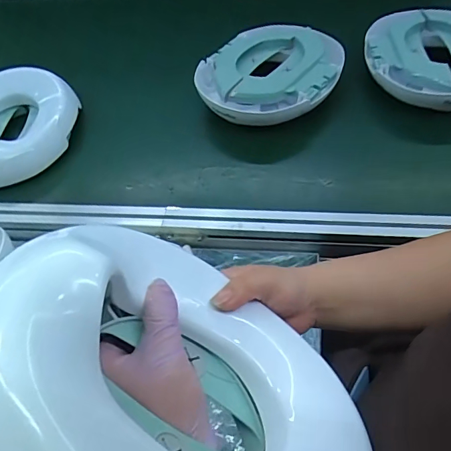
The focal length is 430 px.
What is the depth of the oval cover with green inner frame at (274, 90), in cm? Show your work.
Opposite edges: (200, 98), (344, 49)
Physical size ≈ 29.0 cm
Apparent size = √((344 − 200)² + (98 − 49)²) = 152 px
Depth = focal length × physical size / apparent size = 430 × 29.0 / 152 = 82.0 cm
